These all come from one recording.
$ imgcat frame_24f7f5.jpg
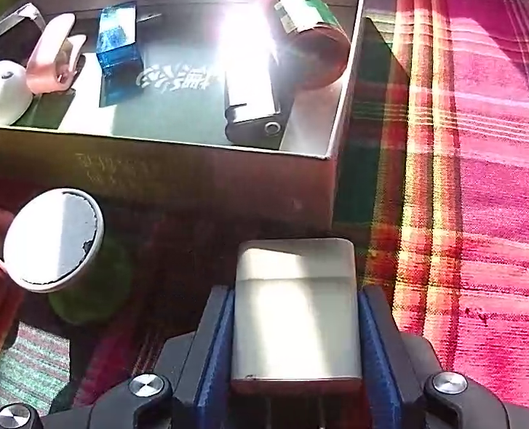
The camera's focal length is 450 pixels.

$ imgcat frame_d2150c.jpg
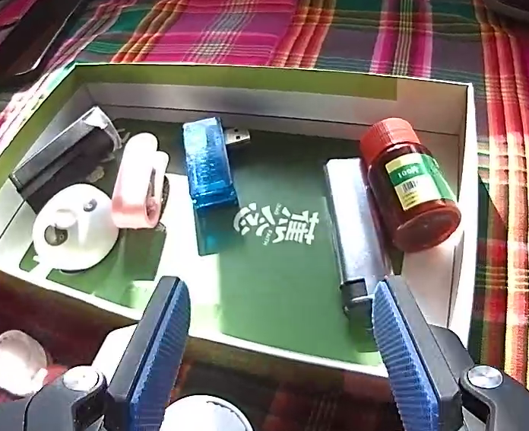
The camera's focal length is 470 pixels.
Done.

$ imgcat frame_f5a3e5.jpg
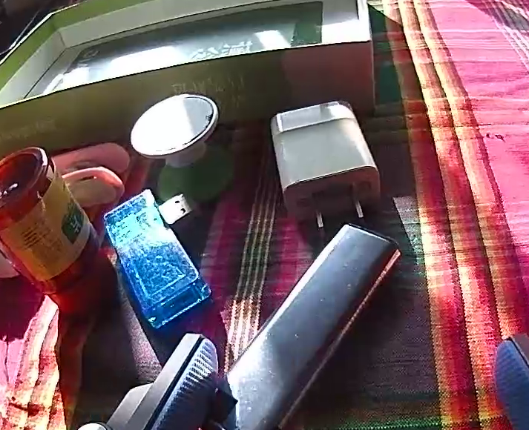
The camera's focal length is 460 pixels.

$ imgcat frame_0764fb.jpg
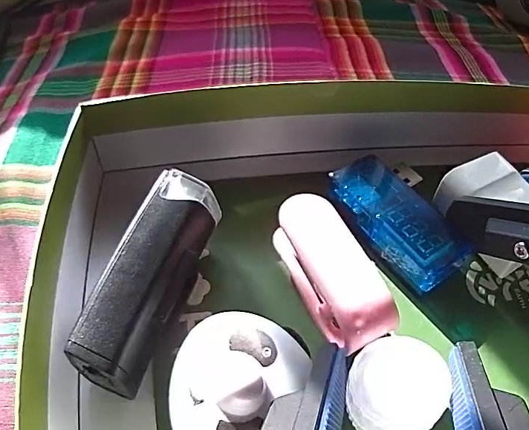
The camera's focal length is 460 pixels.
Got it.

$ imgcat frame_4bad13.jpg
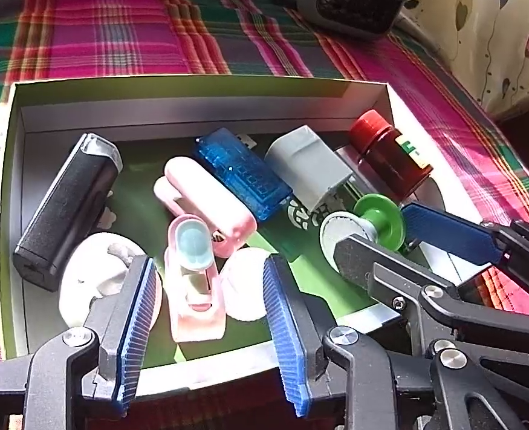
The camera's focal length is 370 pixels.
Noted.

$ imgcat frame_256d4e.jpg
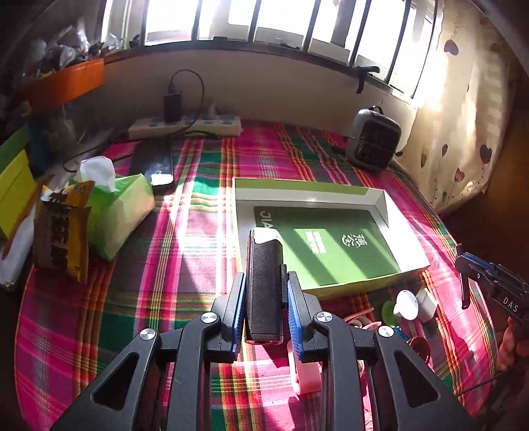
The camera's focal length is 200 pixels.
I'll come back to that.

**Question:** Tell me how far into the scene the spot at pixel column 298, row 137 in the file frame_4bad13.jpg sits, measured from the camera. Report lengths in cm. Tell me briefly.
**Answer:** Somewhere near 20.2 cm.

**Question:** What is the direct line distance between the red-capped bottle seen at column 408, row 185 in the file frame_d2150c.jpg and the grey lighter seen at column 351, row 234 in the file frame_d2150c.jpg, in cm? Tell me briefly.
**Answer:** 3.2 cm or so.

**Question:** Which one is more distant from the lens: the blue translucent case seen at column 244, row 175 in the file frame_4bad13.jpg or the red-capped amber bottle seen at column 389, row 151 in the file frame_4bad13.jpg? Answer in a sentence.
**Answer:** The red-capped amber bottle sits farther back.

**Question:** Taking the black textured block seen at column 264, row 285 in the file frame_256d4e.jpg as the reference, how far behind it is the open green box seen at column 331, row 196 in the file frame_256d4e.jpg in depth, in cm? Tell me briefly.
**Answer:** Just about 17.5 cm.

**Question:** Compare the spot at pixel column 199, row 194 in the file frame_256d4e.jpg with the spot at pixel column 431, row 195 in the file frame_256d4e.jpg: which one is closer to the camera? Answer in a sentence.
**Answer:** The spot at pixel column 199, row 194 in the file frame_256d4e.jpg is closer.

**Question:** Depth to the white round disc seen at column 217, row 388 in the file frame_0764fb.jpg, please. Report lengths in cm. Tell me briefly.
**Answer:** Maybe 10.5 cm.

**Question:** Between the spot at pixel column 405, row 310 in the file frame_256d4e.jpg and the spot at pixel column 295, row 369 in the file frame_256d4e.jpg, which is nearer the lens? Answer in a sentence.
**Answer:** I'd say the spot at pixel column 295, row 369 in the file frame_256d4e.jpg.

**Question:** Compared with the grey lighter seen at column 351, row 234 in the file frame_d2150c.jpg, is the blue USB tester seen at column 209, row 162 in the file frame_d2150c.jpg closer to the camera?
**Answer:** Nope

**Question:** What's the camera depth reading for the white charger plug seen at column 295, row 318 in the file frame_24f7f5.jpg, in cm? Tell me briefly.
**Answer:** About 11.2 cm.

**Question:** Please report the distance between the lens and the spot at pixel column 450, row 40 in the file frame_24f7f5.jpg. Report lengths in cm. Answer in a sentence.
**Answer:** It's roughly 20.4 cm from the lens.

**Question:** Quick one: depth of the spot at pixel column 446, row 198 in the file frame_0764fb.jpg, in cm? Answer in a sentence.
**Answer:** The camera is 15.2 cm from the spot at pixel column 446, row 198 in the file frame_0764fb.jpg.

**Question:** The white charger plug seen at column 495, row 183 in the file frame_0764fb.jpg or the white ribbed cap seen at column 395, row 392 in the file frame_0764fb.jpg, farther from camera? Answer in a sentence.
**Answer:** The white charger plug, it's more distant.

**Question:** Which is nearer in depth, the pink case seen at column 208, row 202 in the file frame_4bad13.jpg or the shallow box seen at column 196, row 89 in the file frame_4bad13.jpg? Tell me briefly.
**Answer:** Looks like the pink case.

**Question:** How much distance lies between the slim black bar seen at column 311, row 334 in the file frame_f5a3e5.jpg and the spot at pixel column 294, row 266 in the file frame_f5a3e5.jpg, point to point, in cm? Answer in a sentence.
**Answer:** I get 3.2 cm.

